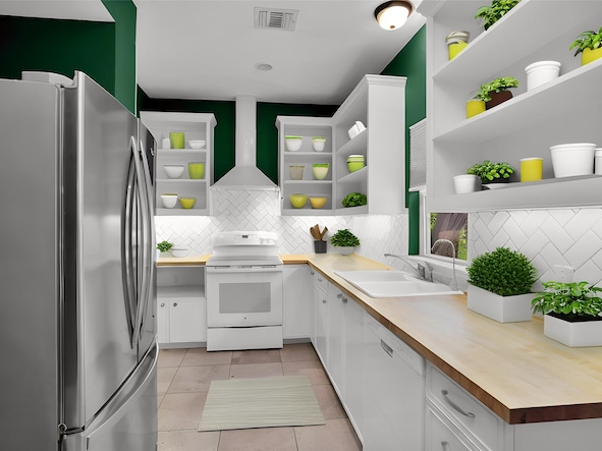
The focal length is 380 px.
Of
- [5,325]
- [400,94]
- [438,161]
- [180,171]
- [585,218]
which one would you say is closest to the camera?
[5,325]

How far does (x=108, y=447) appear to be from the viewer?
1359 millimetres

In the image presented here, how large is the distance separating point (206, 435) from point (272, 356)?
1.39m

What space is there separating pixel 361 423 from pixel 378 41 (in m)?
2.77

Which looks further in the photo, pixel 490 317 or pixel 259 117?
pixel 259 117

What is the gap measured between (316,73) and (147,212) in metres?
2.58

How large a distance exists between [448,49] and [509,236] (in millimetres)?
1022

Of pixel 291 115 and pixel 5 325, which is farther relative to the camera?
pixel 291 115

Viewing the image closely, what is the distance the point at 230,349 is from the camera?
3.88 meters

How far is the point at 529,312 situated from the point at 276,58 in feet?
9.14

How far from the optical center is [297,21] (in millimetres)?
2733

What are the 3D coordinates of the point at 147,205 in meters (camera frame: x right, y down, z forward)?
(-0.70, -0.09, 1.74)

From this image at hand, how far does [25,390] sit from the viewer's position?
1163mm

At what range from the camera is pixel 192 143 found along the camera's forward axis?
4212 mm

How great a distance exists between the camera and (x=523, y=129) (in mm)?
1750

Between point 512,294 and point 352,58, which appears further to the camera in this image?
point 352,58

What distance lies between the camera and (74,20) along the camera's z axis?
213 cm

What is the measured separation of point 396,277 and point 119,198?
2.07m

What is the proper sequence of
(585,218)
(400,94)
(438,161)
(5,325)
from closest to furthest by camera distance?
(5,325)
(585,218)
(438,161)
(400,94)

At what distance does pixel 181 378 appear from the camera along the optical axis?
10.7 ft

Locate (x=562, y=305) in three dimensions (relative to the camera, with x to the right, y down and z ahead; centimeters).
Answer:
(91, 28, 134)

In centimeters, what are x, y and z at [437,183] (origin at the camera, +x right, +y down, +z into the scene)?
(72, -22, 202)

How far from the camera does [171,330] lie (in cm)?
390
